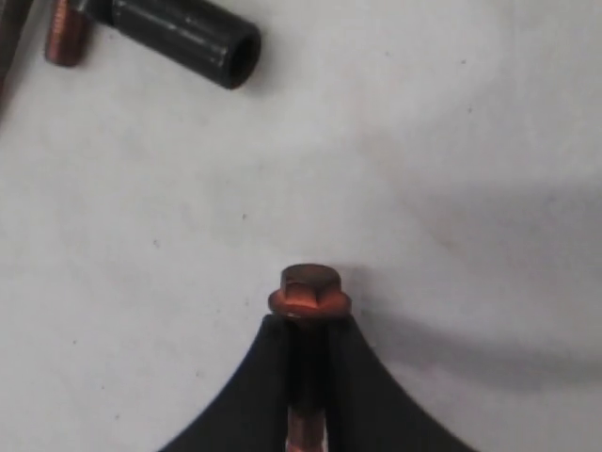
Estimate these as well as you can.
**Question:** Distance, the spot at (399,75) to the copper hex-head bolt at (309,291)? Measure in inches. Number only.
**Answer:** 2.4

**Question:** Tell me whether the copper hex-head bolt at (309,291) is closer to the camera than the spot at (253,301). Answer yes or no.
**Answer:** yes

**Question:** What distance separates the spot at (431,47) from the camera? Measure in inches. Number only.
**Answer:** 4.6

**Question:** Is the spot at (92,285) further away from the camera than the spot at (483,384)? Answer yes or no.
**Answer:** yes

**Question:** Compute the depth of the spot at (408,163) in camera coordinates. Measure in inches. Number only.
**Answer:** 4.8

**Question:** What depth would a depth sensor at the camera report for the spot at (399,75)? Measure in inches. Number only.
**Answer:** 4.7

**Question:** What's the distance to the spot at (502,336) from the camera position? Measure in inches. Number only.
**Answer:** 4.8

